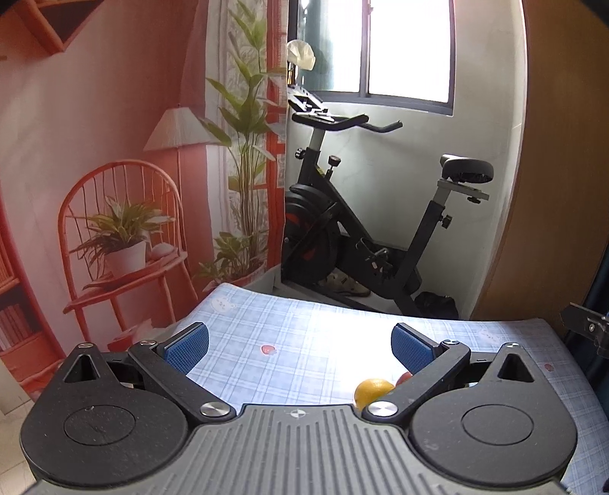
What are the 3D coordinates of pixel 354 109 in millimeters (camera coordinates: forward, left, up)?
(1259, -285, 743)

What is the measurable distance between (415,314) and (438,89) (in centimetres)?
112.5

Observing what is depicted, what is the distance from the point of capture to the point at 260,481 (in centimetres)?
3.9

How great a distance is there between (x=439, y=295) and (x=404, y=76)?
3.825ft

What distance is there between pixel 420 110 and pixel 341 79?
0.55 metres

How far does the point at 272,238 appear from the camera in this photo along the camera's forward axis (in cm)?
126.1

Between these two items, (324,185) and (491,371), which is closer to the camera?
(491,371)

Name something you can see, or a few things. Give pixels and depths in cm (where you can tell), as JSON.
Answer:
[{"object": "yellow lemon", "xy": [371, 390], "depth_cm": 36.4}, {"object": "red fruit", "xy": [403, 377]}, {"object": "blue checked tablecloth", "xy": [304, 350], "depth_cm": 50.6}, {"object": "exercise bike", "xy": [362, 228], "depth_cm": 118.0}]

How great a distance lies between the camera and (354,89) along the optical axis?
136.7cm

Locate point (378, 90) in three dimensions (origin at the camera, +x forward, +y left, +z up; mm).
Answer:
(1309, -440, 914)

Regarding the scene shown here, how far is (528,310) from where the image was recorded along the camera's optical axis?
1.883 feet

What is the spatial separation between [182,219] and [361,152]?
0.94 meters

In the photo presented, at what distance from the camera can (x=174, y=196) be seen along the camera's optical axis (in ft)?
2.66

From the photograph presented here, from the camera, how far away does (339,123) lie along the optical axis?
84.6 centimetres

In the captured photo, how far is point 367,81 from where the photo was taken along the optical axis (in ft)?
4.26

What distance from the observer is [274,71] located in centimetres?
92.5

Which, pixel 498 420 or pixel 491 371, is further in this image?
pixel 491 371

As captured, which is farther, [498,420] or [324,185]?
[324,185]
